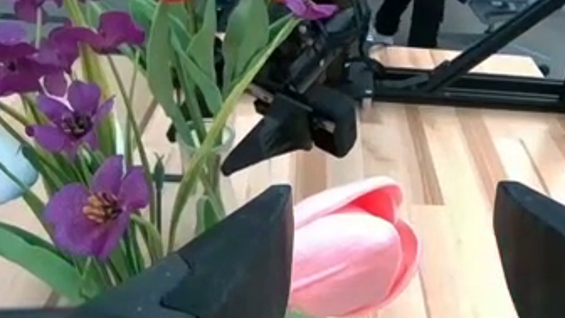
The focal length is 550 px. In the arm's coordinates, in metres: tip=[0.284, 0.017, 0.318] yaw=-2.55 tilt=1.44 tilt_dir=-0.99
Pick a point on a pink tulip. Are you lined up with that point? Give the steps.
Pink tulip: pixel (350, 246)
Spot straight below the gripper: below the image
Gap right in the image ≈ -0.007 m
Gap up in the image ≈ 0.022 m
Image right, in the arm's axes = (cos(yaw), sin(yaw)) = (cos(-2.55), sin(-2.55)) = (-0.830, -0.558)
Image up, in the arm's axes = (-sin(yaw), cos(yaw)) = (0.558, -0.830)
Move = gap right × image right + gap up × image up = -0.007 × (-0.830, -0.558) + 0.022 × (0.558, -0.830) = (0.018, -0.014) m
Target = tip + move = (0.284, 0.017) + (0.018, -0.014) = (0.302, 0.003) m
Distance to move = √(0.018² + (-0.014)²) = 0.023 m
Lined up (within 0.02 m)? 0.023 ≥ 0.02, so no
